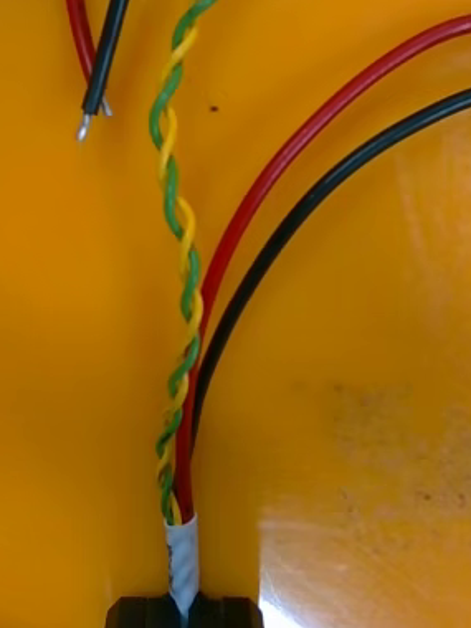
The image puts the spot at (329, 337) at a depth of 8 cm.
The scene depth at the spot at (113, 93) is 7 cm.
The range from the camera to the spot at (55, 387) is 9 cm.
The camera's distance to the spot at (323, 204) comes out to 8 cm.
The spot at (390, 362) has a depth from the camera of 9 cm.
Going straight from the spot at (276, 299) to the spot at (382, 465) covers 3 cm.
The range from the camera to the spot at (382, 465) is 9 cm.
